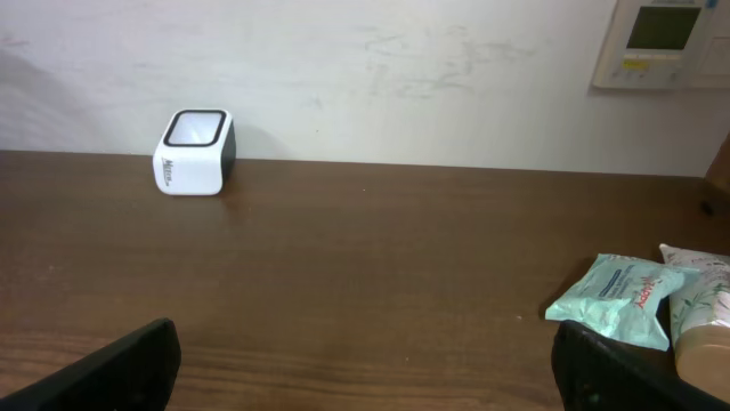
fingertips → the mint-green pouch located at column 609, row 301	29.6 cm
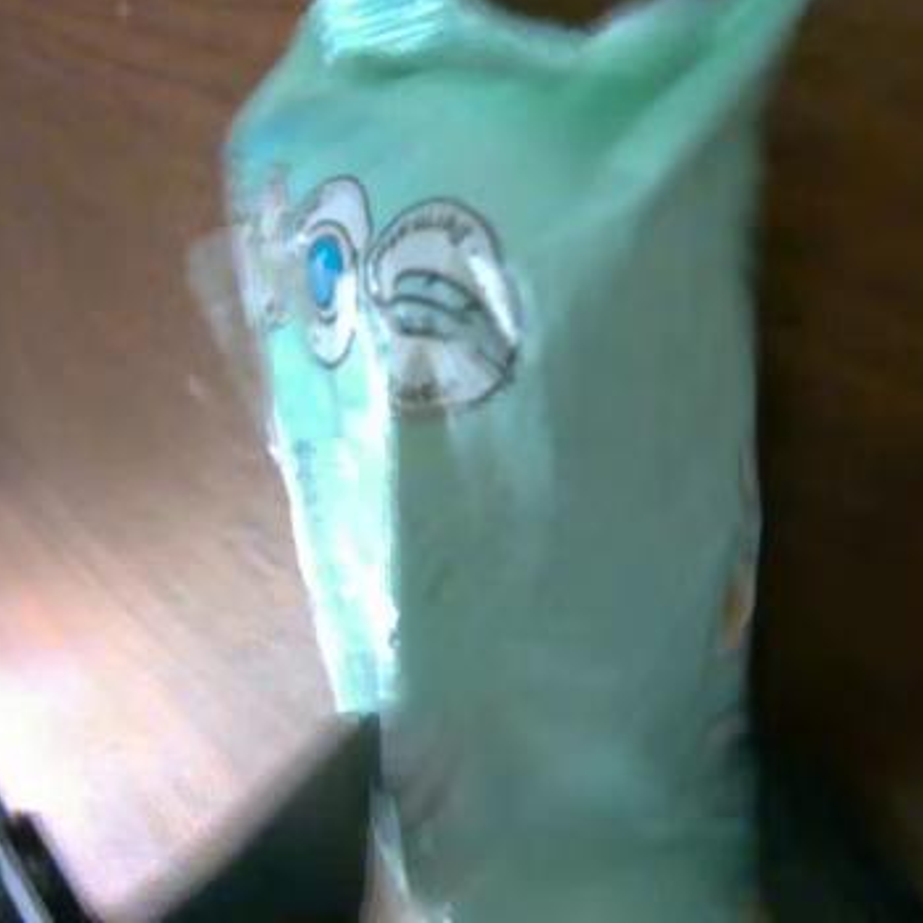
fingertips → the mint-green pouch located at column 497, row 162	6.3 cm
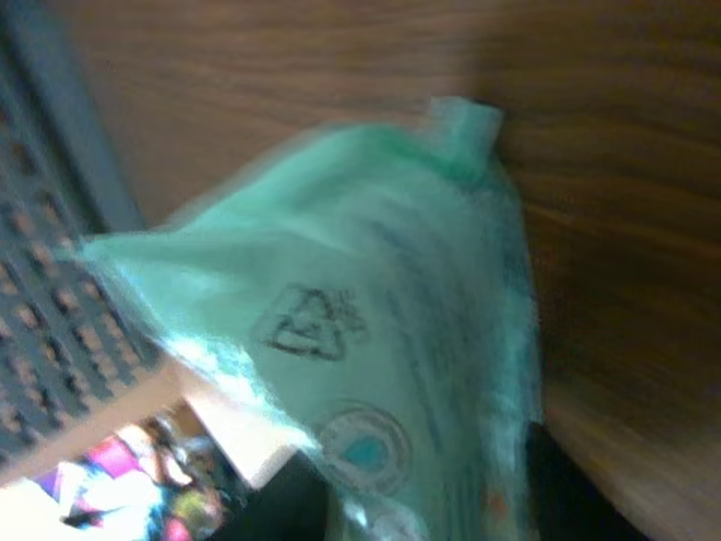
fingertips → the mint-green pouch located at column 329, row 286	4.2 cm
